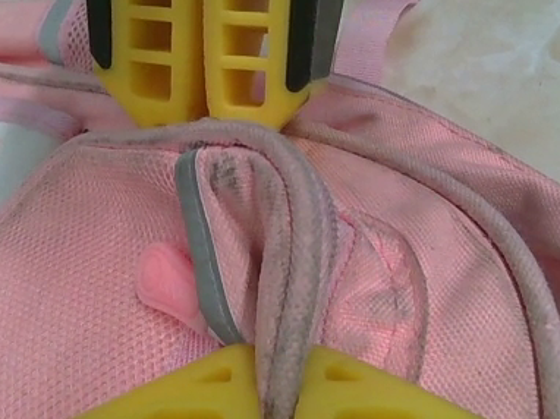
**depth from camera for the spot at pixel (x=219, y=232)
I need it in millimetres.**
111 mm

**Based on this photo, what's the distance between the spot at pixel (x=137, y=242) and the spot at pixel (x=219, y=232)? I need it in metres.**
0.030 m

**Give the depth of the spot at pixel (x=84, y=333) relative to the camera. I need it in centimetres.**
12.5 cm

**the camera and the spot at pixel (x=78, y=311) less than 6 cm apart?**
no

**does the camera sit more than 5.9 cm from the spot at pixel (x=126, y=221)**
yes

